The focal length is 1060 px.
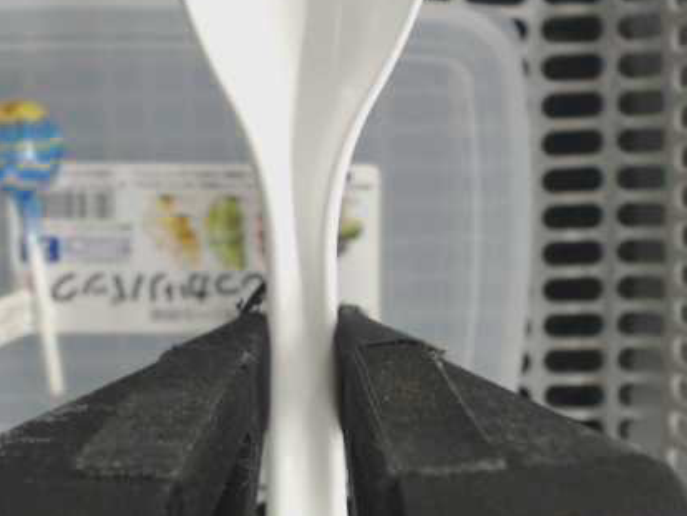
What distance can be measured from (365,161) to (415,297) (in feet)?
0.151

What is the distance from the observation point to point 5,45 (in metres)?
0.324

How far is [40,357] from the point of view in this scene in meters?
0.330

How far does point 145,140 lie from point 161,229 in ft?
0.092

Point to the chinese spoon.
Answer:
[304, 97]

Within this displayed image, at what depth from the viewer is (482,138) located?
0.337 metres

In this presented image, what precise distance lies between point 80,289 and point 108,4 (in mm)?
88

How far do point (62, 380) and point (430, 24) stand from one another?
0.161 m

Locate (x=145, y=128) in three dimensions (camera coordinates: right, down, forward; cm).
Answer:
(-6.1, -4.0, 32.7)

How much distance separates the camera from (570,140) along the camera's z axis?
393mm

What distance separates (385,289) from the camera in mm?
336

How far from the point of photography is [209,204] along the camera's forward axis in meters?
0.329

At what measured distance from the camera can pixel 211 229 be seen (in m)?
0.330

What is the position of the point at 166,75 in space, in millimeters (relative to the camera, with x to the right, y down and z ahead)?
(-55, -56, 327)

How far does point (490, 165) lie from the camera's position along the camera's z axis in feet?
1.105
